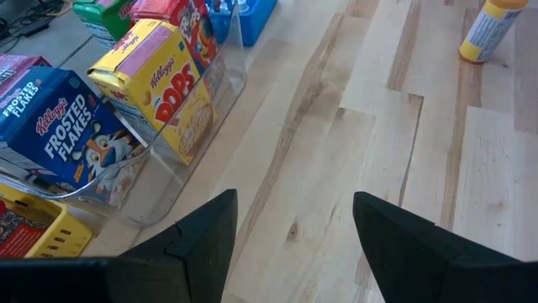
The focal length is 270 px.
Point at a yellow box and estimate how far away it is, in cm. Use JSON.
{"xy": [145, 75], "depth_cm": 20.7}
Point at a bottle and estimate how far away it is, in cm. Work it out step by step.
Location: (499, 13)
Opposite edges: (477, 16), (504, 36)
Apparent size = sqrt((504 - 477)^2 + (36 - 16)^2) = 34 px
True size ≈ 3.6 cm
Distance from the camera = focal length * true size / apparent size = 270 * 3.6 / 34 = 28.6 cm
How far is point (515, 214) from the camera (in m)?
0.232
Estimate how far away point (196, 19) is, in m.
0.281
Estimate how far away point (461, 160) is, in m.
0.264
